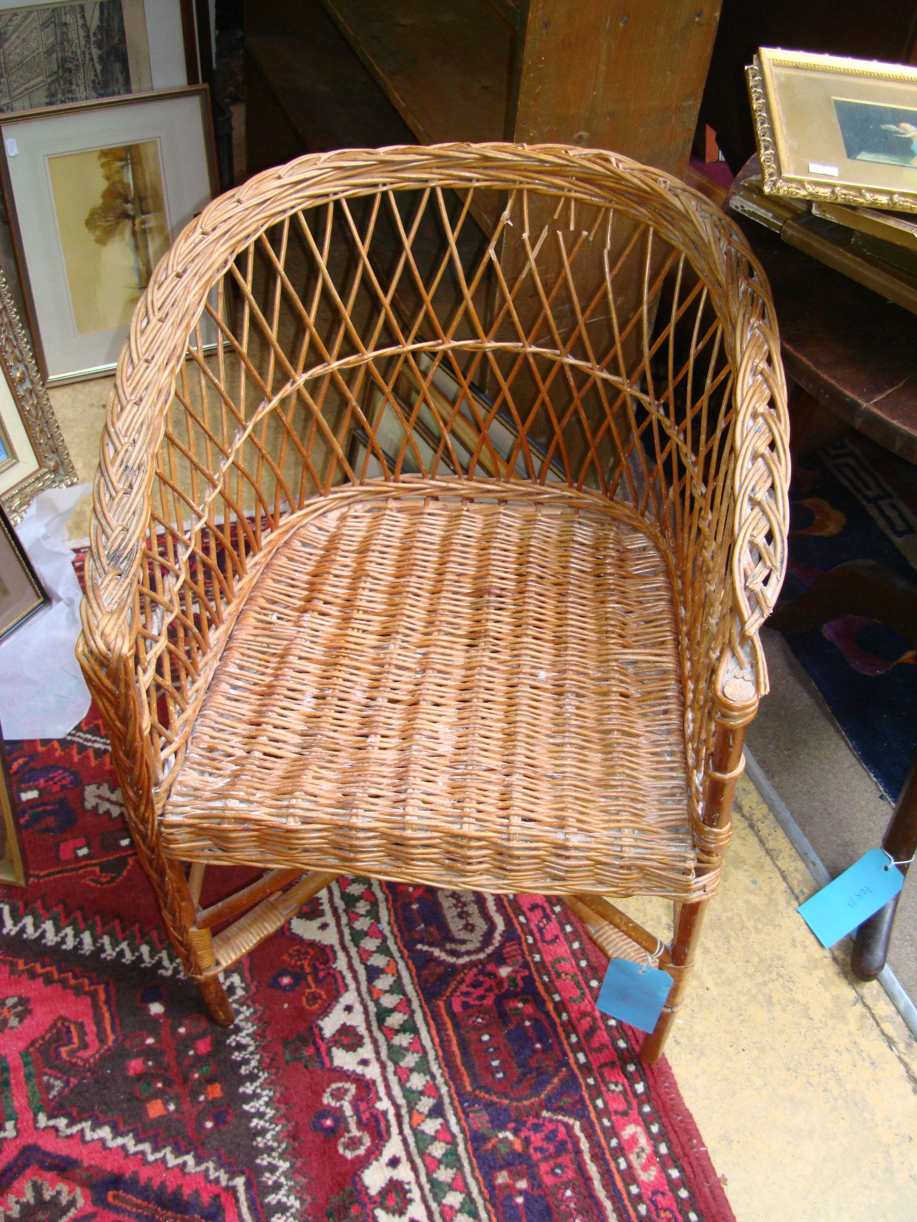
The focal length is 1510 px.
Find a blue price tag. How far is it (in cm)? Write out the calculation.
Location: (852, 897)
Edge pixels: (812, 930), (892, 864)
Span in the image = sqrt((892 - 812)^2 + (930 - 864)^2) = 104 px
Physical span: about 9.6 cm
Distance = focal length * physical span / span in the image = 1510 * 9.6 / 104 = 139.4 cm
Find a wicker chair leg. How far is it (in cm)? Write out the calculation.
Location: (677, 975)
Edge pixels: (651, 1064), (702, 900)
Span in the image = sqrt((702 - 651)^2 + (1064 - 900)^2) = 172 px
Physical span: about 13.4 cm
Distance = focal length * physical span / span in the image = 1510 * 13.4 / 172 = 117.6 cm
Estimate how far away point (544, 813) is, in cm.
111.1
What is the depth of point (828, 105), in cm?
119.7
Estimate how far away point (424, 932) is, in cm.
139.2
